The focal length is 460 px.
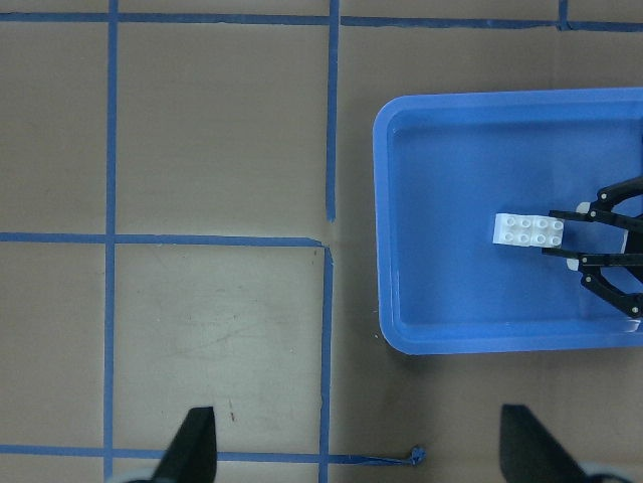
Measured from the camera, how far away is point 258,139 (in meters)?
0.51

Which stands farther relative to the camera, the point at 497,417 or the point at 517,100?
the point at 497,417

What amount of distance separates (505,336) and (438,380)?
0.09 m

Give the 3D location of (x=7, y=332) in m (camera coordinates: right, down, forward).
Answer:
(-0.354, 0.102, 0.515)

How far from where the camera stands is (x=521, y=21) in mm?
499

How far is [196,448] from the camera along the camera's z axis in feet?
0.41

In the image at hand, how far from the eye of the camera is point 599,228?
1.648ft

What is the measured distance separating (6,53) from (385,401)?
1.854 ft

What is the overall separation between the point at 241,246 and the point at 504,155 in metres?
0.30

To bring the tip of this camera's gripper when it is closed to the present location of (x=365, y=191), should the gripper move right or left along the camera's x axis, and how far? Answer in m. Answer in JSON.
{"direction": "right", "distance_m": 0.031}

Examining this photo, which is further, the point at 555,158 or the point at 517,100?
the point at 555,158

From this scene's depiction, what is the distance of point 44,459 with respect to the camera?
51.9cm

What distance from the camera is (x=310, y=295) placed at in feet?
1.67

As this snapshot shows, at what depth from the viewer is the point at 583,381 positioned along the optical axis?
1.669 ft

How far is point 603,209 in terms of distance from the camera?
1.471 ft

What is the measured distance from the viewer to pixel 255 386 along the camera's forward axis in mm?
514

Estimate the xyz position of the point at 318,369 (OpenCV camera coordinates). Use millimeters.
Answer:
(-8, 142, 512)

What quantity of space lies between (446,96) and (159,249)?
34.5 cm

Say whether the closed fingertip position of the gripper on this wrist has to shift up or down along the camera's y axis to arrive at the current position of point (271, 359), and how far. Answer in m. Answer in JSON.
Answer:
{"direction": "down", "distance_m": 0.073}

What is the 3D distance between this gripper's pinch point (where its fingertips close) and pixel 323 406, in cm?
37.4

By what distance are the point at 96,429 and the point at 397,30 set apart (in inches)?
21.61

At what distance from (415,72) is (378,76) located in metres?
0.04

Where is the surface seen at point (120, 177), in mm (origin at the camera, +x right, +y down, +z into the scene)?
(-226, -69, 510)

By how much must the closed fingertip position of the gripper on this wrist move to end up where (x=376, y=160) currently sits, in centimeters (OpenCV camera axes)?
(4.0, -14.0, 31.3)
